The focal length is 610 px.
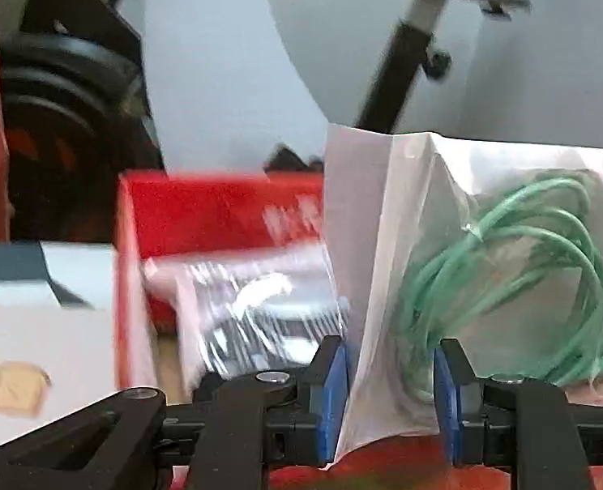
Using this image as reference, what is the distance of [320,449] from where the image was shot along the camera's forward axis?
0.340ft

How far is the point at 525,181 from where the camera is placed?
5.88 inches

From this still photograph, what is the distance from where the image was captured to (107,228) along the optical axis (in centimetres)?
100.5

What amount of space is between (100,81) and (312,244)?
62.2cm

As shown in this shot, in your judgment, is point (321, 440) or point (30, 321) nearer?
point (321, 440)

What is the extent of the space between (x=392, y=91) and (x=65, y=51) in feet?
1.767

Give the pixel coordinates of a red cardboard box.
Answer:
(205, 212)

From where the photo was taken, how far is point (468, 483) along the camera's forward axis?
0.226 meters

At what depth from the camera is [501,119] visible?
1.152 metres

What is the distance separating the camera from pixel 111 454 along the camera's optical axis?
0.082 meters

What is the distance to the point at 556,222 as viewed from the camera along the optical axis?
6.04 inches

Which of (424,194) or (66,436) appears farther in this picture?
(424,194)

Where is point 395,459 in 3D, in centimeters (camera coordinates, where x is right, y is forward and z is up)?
(3.1, 20.4, -7.7)

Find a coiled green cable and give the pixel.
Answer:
(513,277)

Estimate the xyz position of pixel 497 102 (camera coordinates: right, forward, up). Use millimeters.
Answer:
(394, 1162, 290)

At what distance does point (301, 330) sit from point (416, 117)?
41.55 inches

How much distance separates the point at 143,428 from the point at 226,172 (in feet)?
2.664

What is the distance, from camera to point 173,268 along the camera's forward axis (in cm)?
37.0

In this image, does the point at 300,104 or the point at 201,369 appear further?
the point at 300,104
